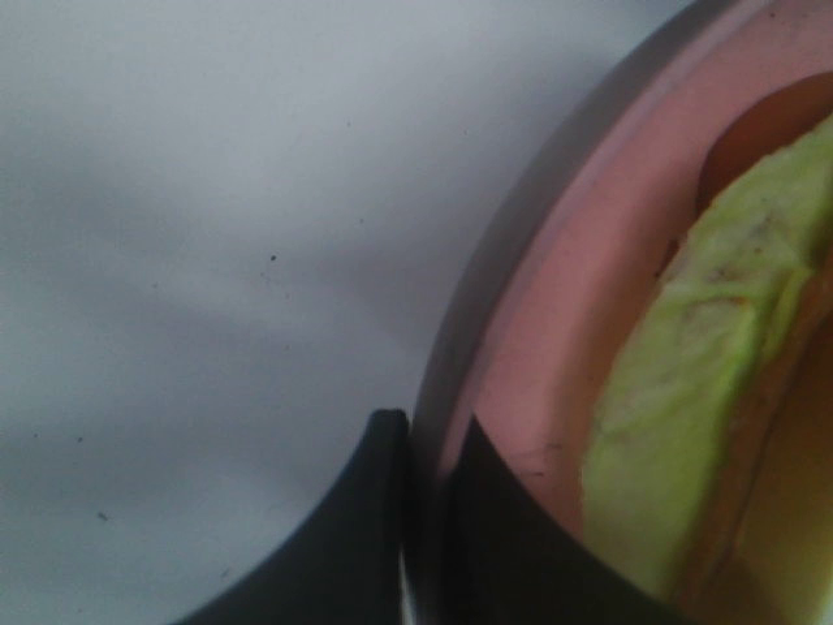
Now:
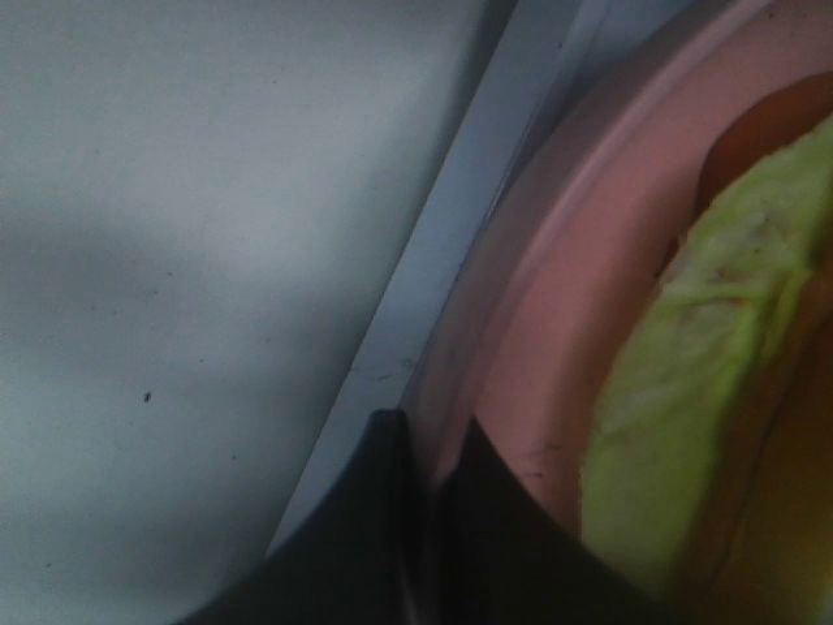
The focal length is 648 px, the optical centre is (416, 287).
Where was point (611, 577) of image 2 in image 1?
on the gripper
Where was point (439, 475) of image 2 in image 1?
on the gripper
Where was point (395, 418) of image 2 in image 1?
on the gripper
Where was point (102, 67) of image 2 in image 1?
out of view
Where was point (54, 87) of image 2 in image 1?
out of view
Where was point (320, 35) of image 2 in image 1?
out of view
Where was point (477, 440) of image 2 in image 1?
on the gripper
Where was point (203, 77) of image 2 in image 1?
out of view
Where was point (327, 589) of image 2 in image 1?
on the gripper
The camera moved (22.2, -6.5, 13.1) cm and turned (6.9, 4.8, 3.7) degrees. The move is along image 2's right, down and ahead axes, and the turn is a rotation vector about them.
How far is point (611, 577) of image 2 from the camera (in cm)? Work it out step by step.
Same point in image 1: it moves with the camera, so can't triangulate
Depth ≈ 6.8 cm
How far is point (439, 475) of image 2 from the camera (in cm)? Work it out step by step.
Same point in image 1: it moves with the camera, so can't triangulate
Depth ≈ 9.6 cm
